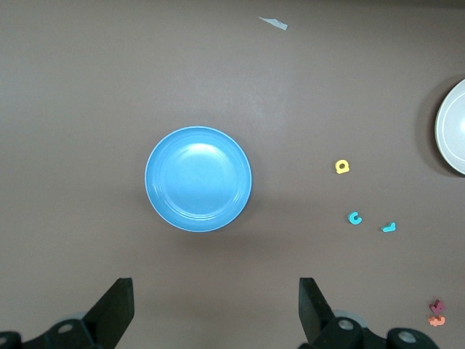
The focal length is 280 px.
Figure out whether the blue plate at (197, 170) lies left or right of the hand.
Options: right | left
Answer:
left
How far from the camera would you say the blue plate at (197, 170) is?
Options: 1.03 m | 0.28 m | 0.54 m
Answer:
0.54 m
wrist cam: the blue plate at (197, 170) above or below the jaws' center line, how far
Options: 0.04 m down | 0.04 m up
Answer:
0.04 m up
